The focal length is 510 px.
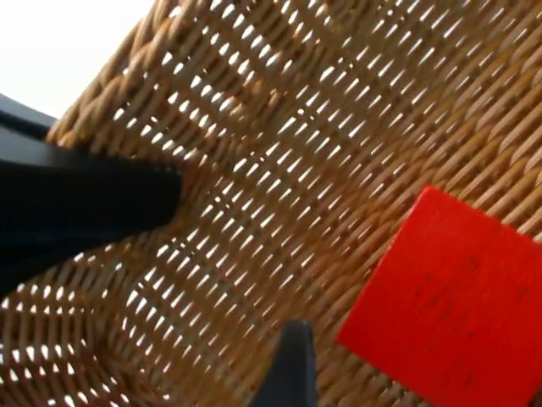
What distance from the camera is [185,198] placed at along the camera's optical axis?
191 millimetres

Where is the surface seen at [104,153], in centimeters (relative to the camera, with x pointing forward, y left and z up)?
(15.5, 4.9, 1.9)

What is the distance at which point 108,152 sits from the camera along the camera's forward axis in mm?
155

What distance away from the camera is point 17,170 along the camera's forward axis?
13.2cm

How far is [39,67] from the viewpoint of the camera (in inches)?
14.23

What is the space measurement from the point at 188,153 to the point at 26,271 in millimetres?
62

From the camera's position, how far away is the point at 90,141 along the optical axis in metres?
0.149

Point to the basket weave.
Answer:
[279, 153]

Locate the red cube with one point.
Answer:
(453,301)

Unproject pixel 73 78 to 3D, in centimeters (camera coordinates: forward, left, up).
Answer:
(34.8, 13.2, 9.4)

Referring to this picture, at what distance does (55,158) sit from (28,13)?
29.7cm

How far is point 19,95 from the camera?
0.364 m

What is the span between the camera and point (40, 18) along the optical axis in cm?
37.6

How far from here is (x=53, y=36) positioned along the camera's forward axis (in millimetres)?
369

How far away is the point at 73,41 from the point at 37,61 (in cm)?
2.9
